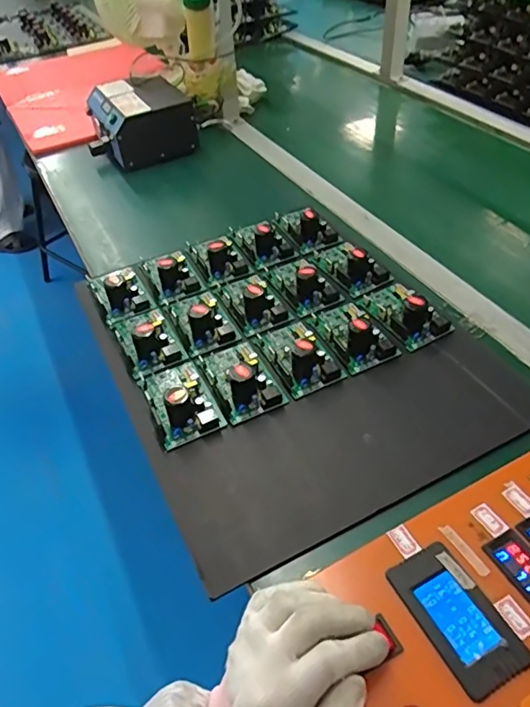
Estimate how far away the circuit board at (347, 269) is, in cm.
75.9
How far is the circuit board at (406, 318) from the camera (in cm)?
68.2
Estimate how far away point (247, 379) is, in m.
0.602
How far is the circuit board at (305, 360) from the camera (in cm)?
64.1
